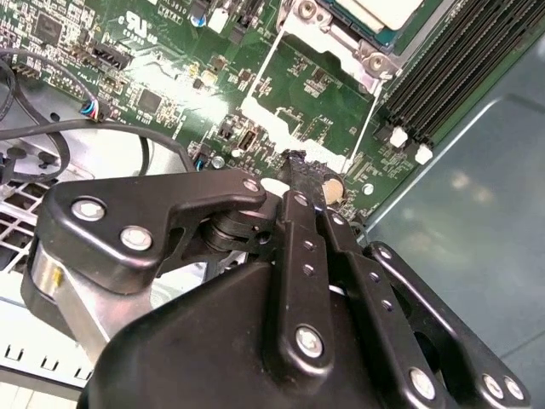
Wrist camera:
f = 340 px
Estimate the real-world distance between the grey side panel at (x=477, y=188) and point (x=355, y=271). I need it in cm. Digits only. 11.8
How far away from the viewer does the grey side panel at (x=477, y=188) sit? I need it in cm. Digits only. 17.4
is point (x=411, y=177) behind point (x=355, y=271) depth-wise yes
